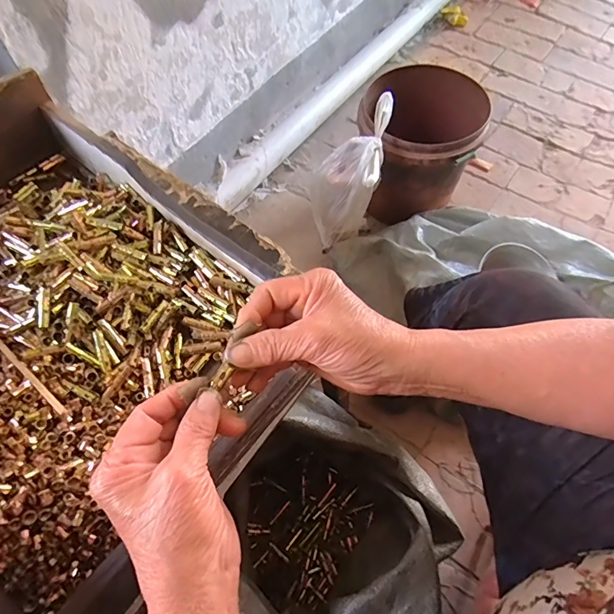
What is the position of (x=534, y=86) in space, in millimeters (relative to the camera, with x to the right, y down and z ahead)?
(669, -649, 1251)

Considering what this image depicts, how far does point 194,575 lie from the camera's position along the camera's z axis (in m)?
0.219

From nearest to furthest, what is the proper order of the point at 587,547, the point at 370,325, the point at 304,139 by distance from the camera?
1. the point at 370,325
2. the point at 587,547
3. the point at 304,139

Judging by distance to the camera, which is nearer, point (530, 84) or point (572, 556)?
point (572, 556)

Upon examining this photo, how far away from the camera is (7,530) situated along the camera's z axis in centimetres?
30.8

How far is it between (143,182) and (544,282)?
425 mm

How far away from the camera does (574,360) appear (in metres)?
0.297

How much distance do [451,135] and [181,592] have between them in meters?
0.959

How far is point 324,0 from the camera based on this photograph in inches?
38.33

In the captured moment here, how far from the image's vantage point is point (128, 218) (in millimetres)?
466

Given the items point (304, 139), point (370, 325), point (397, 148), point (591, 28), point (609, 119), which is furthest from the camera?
point (591, 28)

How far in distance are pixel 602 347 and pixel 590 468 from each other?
0.383ft

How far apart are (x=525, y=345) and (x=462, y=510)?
0.519 meters

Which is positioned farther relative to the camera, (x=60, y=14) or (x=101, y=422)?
(x=60, y=14)

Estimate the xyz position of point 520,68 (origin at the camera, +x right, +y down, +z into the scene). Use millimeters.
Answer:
(640, -714, 1274)

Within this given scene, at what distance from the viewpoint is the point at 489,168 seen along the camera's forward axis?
110.3 centimetres

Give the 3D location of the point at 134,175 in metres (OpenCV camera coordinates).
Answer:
(-0.192, -0.146, 0.475)

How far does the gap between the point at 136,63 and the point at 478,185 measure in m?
0.819

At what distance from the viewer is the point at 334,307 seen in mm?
294

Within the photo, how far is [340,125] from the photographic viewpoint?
1.157m

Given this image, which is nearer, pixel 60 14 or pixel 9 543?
pixel 9 543

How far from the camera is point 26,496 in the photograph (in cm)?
31.7

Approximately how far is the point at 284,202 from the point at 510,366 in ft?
2.719
